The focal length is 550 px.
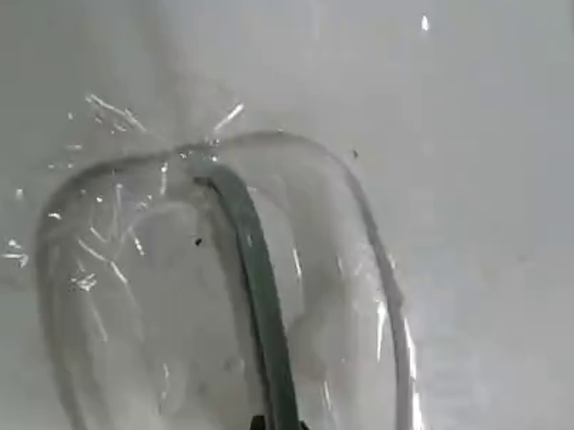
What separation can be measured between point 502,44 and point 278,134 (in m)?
0.071

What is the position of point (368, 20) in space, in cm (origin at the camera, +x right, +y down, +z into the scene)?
(2.3, -5.5, 15.7)

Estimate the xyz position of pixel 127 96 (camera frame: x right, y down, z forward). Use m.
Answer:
(-0.042, -0.031, 0.150)

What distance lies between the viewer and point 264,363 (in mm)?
138

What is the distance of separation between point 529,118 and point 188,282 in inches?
4.36

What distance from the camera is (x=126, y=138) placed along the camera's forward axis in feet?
0.500

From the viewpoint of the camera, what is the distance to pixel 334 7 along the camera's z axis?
15.6 cm

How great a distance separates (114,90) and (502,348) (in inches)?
5.37

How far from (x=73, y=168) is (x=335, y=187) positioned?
0.072 m

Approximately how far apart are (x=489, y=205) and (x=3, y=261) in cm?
13.8

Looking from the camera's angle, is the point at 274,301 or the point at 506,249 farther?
the point at 506,249

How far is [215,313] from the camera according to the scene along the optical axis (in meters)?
0.160

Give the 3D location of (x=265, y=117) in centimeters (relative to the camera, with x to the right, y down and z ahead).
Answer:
(-0.6, -2.7, 15.4)

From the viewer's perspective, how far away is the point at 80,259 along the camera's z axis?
0.156 m

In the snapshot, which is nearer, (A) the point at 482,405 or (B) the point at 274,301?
(B) the point at 274,301

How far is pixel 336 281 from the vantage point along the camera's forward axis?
0.161 metres

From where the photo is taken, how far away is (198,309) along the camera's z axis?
0.159 metres

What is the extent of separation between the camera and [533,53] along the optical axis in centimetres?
16.3

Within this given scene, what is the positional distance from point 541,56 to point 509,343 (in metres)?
0.089

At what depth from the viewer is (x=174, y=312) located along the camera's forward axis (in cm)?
15.9
